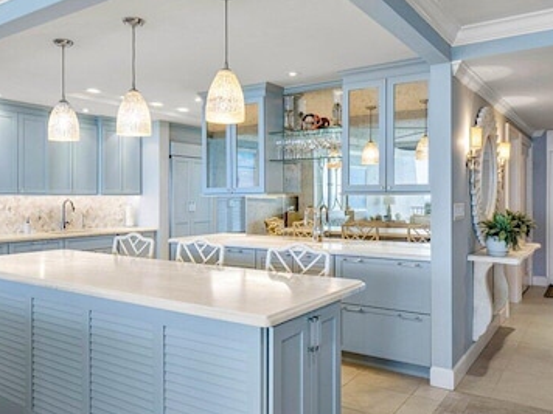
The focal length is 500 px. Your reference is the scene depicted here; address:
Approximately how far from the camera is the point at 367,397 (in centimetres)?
352

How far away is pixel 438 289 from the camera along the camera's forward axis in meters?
3.75

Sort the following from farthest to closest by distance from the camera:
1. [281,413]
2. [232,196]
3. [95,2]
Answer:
[232,196]
[95,2]
[281,413]

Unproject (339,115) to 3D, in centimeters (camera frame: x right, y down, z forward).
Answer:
(60, -89, 484)

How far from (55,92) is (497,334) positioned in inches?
209

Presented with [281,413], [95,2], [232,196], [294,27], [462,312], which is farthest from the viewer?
[232,196]

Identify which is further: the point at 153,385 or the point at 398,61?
the point at 398,61

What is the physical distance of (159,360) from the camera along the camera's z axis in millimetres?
2180

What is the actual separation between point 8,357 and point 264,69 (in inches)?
118

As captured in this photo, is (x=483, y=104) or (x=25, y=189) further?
(x=25, y=189)

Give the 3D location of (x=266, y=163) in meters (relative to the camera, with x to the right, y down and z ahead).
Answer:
(-0.11, -0.44, 4.99)

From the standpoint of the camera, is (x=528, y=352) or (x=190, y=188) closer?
(x=528, y=352)

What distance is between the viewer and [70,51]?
12.6 ft

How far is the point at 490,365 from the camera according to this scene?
4.27m

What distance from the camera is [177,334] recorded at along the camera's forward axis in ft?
7.00

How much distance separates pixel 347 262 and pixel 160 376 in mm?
2255

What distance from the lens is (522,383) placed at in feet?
12.7

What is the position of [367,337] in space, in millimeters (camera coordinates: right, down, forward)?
(728, 1061, 4094)

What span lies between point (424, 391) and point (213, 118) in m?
2.50

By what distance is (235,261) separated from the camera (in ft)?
15.5

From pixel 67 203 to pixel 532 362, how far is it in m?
5.68

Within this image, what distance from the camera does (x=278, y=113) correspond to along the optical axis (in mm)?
5173

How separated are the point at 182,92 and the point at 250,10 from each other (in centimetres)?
247
